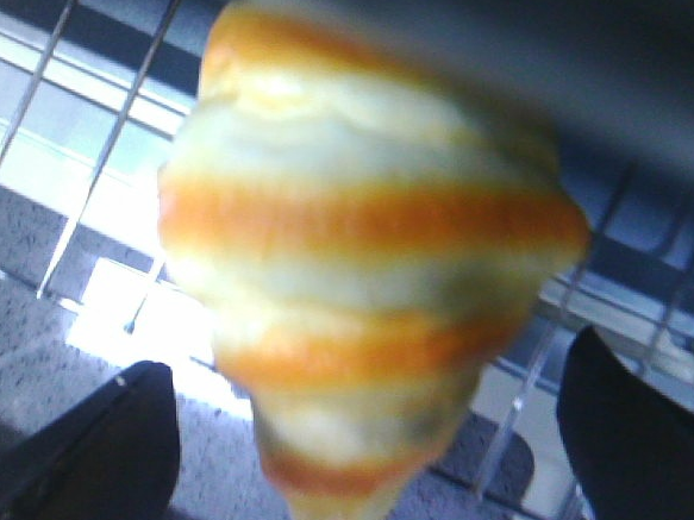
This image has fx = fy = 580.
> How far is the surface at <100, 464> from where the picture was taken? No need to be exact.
9 centimeters
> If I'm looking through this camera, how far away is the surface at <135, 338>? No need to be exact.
21 centimeters
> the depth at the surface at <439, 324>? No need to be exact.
10 centimeters
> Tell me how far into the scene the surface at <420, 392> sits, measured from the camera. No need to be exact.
10 centimeters
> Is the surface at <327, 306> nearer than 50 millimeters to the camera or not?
no
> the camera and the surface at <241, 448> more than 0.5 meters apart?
no
